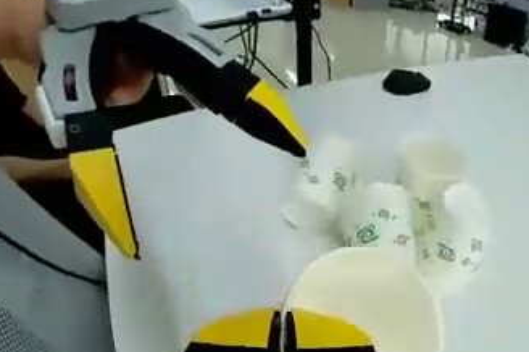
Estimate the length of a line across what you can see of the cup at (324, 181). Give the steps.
Actual size ≈ 10.3 cm
Endpoints: (306, 229), (341, 137)
Apparent size = √((341 − 306)² + (229 − 137)²) = 98 px
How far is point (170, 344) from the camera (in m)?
0.237
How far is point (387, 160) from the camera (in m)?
0.441
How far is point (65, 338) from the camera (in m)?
0.198
